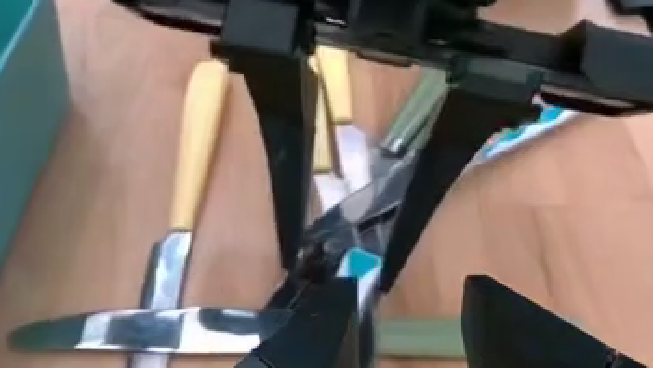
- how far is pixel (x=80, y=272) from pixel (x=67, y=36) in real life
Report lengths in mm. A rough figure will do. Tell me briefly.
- About 171 mm apart.
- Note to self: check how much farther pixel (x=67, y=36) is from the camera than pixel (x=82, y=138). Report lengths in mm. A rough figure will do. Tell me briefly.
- Pixel (x=67, y=36) sits 55 mm further back.
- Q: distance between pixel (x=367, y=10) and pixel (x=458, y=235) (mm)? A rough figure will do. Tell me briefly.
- My estimate is 134 mm.
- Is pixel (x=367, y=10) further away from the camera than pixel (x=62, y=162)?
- Nope.
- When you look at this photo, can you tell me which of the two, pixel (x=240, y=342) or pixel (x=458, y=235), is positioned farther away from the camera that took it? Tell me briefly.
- That would be pixel (x=458, y=235).
